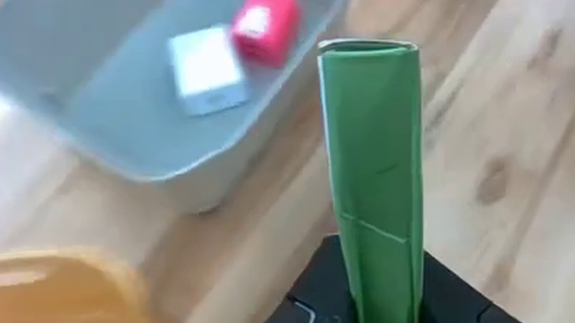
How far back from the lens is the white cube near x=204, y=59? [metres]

~0.297 m.

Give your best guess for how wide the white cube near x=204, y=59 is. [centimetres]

~4.0 cm.

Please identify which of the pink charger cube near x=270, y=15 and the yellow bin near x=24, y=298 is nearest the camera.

The yellow bin.

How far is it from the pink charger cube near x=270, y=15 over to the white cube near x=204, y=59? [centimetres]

~5.1 cm.

